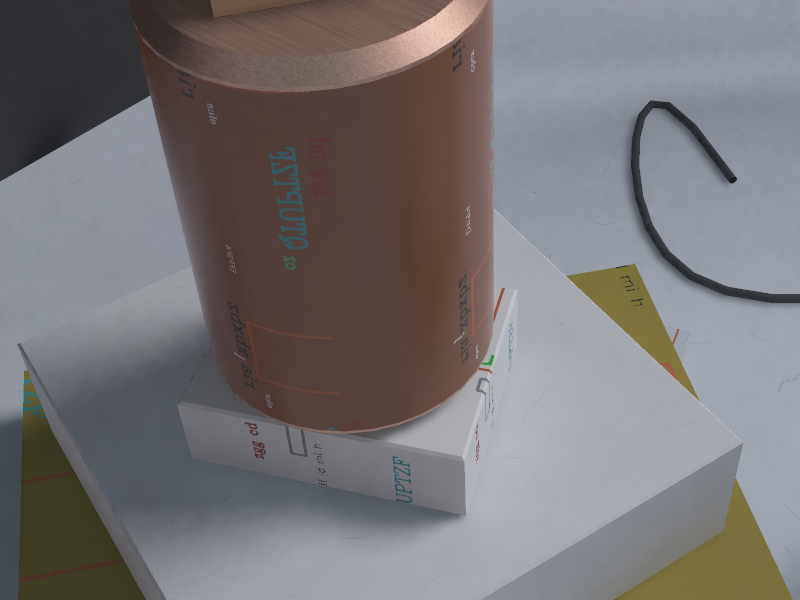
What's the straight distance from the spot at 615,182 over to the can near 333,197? around 0.274 m
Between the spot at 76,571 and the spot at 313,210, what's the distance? around 0.166 m
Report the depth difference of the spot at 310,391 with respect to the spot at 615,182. around -0.210 m
